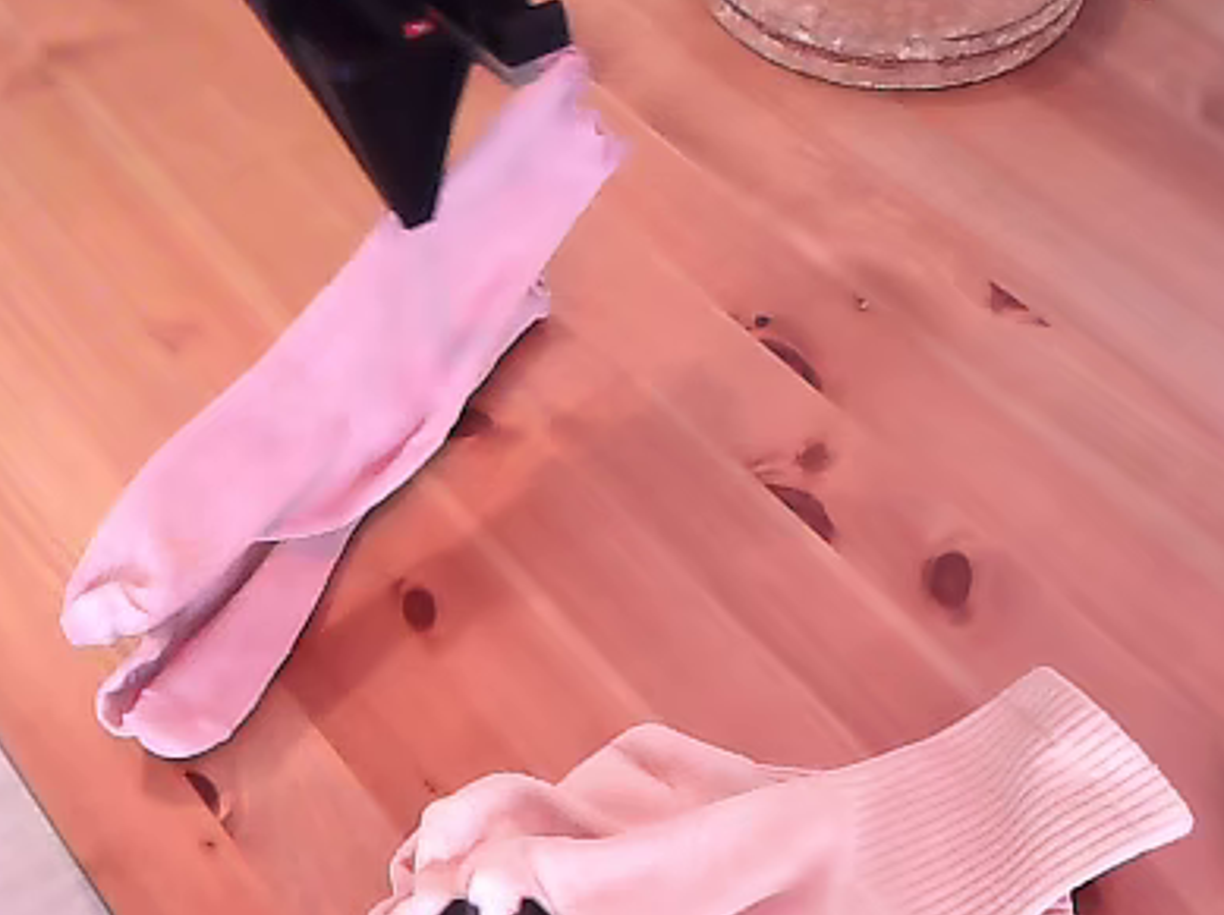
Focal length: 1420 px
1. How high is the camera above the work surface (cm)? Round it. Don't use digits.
forty-two centimetres
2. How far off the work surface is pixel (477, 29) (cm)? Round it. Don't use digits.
nineteen centimetres
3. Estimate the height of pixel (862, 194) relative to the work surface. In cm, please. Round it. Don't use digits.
zero centimetres
